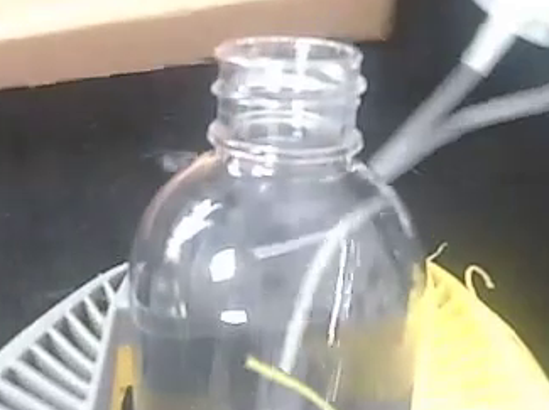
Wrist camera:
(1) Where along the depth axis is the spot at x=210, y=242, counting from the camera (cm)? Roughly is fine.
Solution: It's 10 centimeters away.
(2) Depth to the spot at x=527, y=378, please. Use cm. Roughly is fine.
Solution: 10 centimeters, roughly.
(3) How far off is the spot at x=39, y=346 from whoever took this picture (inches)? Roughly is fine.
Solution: It's 4 inches away.
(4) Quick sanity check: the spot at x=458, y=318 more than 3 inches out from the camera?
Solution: yes
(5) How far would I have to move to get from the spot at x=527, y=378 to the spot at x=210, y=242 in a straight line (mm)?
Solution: Straight line: 44 millimeters.
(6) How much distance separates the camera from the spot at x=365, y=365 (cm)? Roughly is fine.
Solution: 10 centimeters from the camera.
